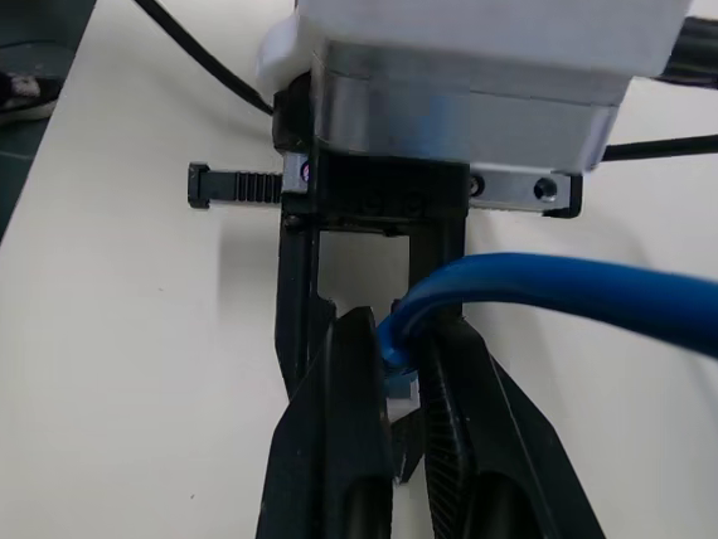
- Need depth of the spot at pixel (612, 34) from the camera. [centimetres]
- The spot at pixel (612, 34) sits about 6.2 centimetres away.
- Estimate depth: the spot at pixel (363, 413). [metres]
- The camera is 0.065 metres from the spot at pixel (363, 413).
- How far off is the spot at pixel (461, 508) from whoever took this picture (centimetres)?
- The camera is 6.1 centimetres from the spot at pixel (461, 508).
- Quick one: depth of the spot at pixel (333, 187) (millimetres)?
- Roughly 109 millimetres.
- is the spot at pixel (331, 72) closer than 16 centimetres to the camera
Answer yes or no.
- Yes.
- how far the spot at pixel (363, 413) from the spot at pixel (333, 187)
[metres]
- Straight line: 0.058 metres.
